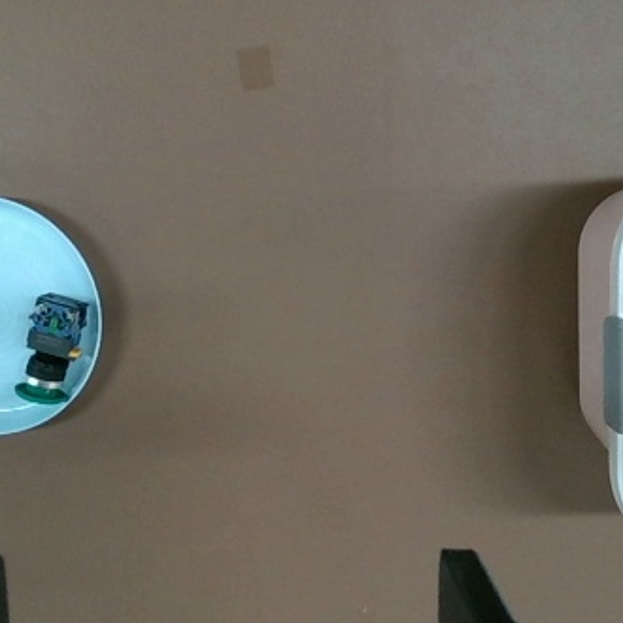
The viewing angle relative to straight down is 11°.
